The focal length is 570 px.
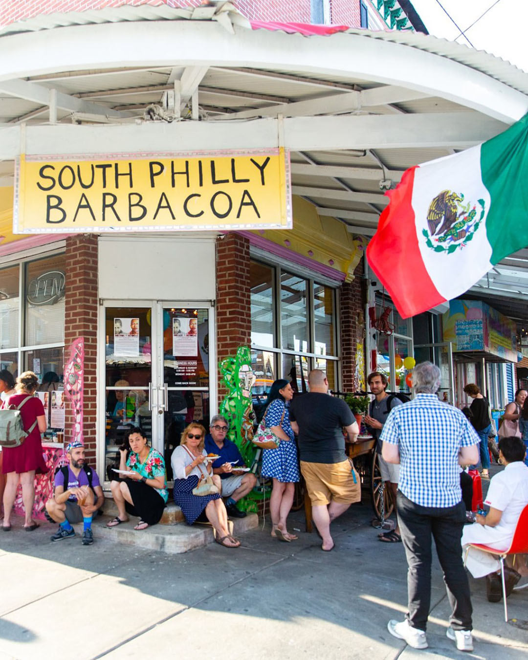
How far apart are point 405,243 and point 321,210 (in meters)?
4.26

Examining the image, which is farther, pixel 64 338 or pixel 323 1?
pixel 323 1

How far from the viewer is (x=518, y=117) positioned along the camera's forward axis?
4281 mm

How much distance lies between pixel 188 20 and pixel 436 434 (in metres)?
3.11

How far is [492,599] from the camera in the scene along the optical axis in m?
4.38

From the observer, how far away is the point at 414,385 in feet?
12.9

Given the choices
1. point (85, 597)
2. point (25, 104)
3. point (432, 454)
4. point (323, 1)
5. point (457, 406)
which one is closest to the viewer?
point (432, 454)

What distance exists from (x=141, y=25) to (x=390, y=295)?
100 inches

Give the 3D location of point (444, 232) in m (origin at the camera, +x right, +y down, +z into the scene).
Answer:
(1.32, -0.71, 4.19)

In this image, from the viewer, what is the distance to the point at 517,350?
20.6 m

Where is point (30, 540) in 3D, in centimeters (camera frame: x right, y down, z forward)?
(-247, 223, 604)

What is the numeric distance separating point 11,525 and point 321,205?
5821 millimetres

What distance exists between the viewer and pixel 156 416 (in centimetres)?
674

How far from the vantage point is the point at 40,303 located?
7.42 metres

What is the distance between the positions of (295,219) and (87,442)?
392 centimetres

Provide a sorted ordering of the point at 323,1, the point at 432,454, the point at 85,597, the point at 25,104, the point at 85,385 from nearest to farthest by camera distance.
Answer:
the point at 432,454, the point at 85,597, the point at 25,104, the point at 85,385, the point at 323,1

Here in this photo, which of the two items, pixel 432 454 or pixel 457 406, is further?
pixel 457 406

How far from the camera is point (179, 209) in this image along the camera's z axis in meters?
4.39

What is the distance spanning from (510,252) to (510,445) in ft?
4.83

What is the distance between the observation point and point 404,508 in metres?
3.70

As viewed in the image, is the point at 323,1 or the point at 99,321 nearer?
the point at 99,321

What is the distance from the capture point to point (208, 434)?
21.3ft

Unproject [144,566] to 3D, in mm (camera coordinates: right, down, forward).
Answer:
(-1075, 2130, 5141)
